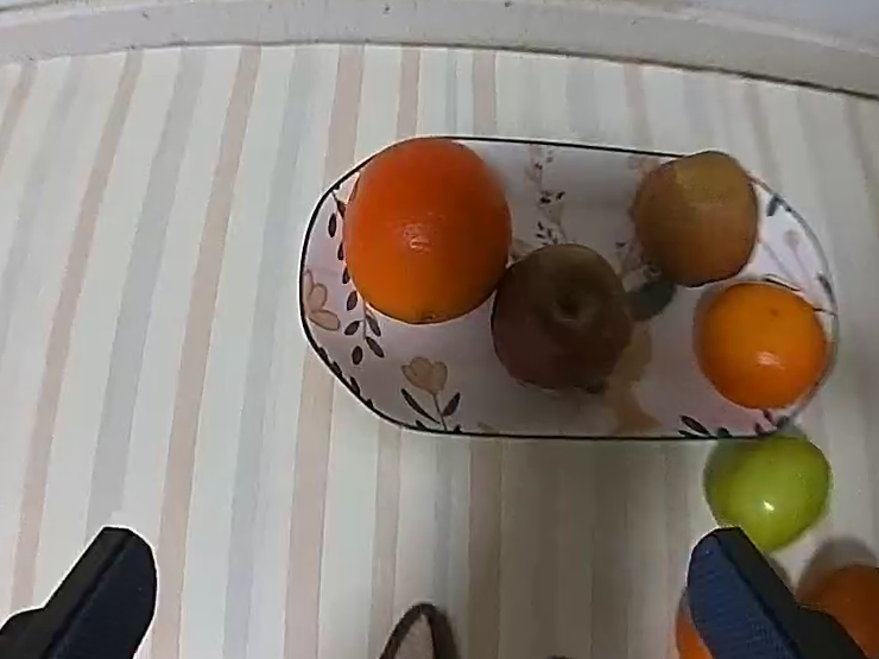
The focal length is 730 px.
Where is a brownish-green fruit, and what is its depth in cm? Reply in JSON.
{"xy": [562, 318], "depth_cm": 30.0}
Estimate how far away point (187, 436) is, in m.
0.341
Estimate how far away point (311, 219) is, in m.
0.386
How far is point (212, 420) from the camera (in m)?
0.344
